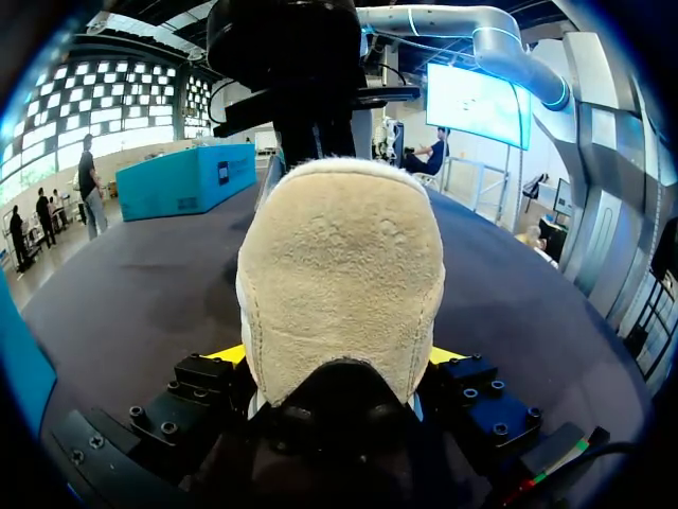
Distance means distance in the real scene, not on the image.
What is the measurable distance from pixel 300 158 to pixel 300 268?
10.0cm

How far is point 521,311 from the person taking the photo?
0.556ft

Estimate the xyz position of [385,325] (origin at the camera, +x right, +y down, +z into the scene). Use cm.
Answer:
(1.4, 1.9, 6.3)

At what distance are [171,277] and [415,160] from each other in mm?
3552

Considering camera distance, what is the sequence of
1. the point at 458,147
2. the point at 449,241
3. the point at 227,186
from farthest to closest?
the point at 458,147 → the point at 227,186 → the point at 449,241

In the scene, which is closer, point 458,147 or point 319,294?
point 319,294

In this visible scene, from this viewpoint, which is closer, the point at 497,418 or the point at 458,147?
the point at 497,418

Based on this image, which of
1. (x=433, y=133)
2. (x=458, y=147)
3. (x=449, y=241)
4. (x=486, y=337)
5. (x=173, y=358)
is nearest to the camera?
(x=173, y=358)

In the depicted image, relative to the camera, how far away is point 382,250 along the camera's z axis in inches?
2.40

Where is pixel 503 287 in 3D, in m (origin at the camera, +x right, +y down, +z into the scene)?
(0.194, 0.033, 0.207)

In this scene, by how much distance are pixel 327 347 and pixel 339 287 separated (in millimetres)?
19

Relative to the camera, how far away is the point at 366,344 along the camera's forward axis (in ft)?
0.206

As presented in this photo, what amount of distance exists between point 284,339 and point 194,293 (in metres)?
0.168

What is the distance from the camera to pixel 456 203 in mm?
573

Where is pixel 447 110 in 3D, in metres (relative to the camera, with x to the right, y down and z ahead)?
(0.971, -1.311, 1.476)

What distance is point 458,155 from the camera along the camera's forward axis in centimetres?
320.0

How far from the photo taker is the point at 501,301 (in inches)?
7.31

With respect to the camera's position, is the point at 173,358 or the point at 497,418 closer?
the point at 497,418

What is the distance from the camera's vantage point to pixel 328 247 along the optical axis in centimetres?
6.0

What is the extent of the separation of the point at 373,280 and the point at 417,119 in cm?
557.7

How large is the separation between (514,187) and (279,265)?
11.676ft

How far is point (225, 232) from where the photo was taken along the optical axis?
0.313m

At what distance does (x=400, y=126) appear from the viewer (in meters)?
3.480
